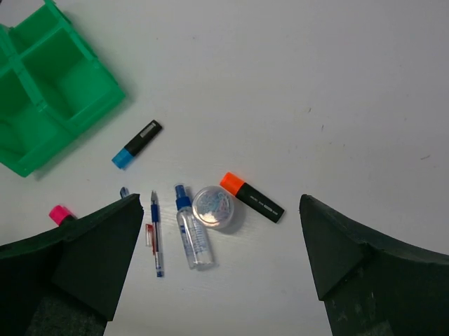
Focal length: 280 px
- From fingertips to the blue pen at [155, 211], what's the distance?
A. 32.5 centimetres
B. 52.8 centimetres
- A.
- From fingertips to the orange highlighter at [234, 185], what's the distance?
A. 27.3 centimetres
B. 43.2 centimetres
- A.
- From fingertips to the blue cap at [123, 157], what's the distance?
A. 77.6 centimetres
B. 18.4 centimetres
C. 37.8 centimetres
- C.
